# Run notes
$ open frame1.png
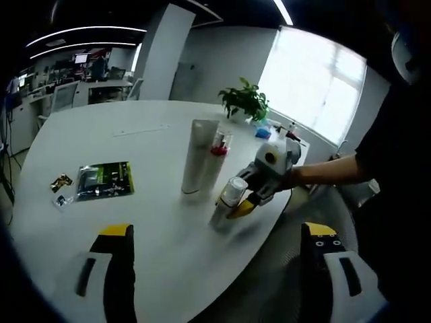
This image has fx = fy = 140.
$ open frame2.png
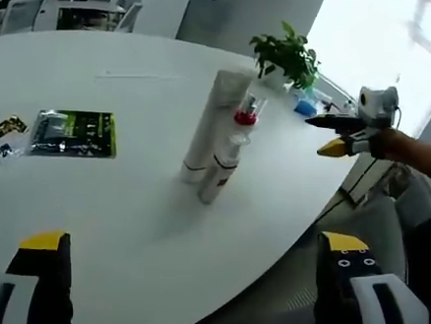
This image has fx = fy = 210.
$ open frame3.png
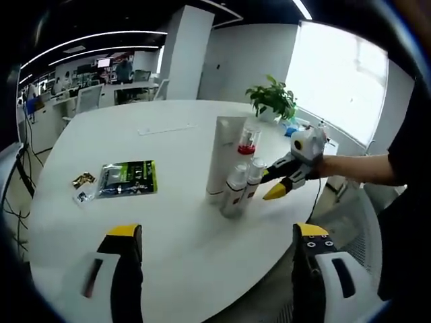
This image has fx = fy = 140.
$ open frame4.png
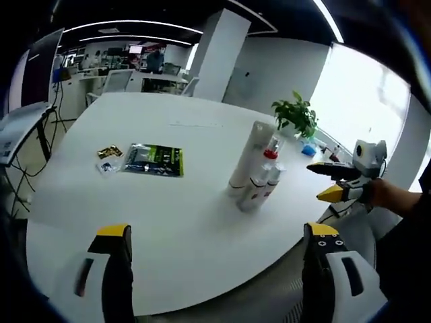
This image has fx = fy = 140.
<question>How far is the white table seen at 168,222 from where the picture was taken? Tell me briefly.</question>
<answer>Around 23.2 cm.</answer>
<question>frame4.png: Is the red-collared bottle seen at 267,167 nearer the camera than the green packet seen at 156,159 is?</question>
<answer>yes</answer>
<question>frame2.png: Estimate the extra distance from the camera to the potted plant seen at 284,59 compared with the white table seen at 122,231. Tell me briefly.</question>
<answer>About 68.7 cm further away.</answer>
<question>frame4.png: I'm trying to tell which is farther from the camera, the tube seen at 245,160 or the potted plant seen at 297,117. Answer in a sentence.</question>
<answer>The potted plant is farther.</answer>
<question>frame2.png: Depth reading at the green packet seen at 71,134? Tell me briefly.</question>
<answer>29.4 cm from the camera.</answer>
